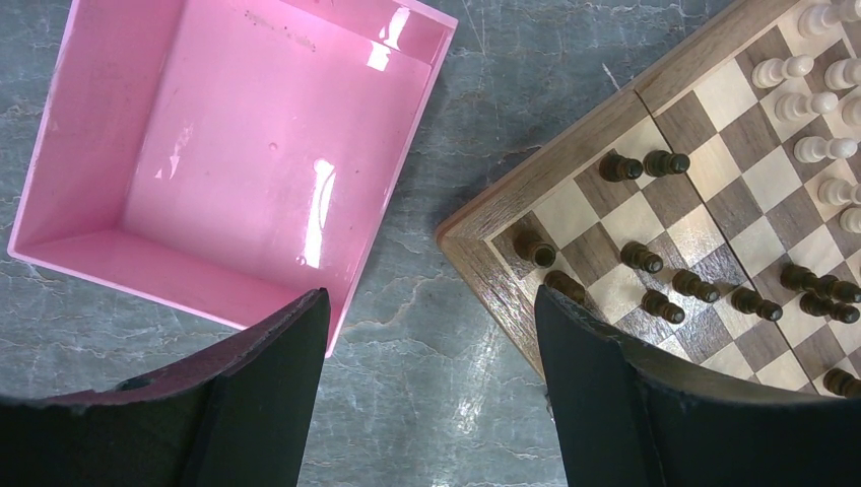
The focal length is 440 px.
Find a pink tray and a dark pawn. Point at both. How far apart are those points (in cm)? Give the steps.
Pink tray: at (235, 107), depth ≈ 25.3 cm
Dark pawn: at (656, 303), depth ≈ 26.4 cm
Offset across the image ≈ 27.5 cm
Depth offset = 26.4 - 25.3 = 1.1 cm
Total distance = sqrt(offset across the image^2 + depth offset^2) = sqrt(27.5^2 + 1.1^2) = 27.5 cm
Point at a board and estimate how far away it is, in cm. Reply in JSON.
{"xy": [733, 218], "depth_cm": 26.8}
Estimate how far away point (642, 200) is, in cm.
26.1
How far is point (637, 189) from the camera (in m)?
0.260
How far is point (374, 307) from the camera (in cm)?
28.6
